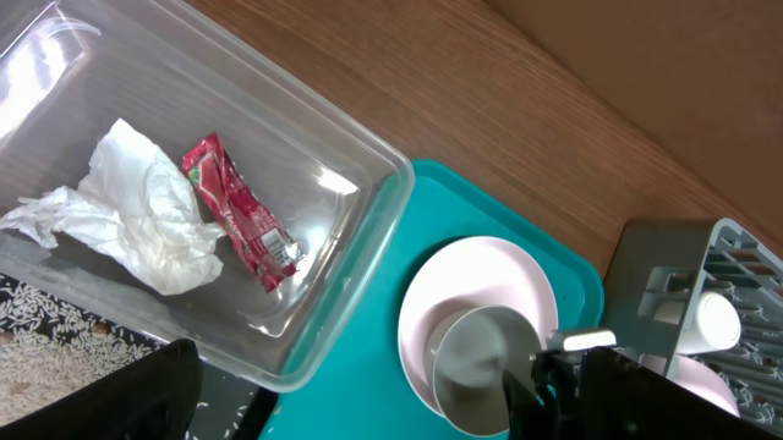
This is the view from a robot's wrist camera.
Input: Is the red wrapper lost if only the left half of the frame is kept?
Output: No
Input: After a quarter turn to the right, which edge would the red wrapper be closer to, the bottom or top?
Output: Top
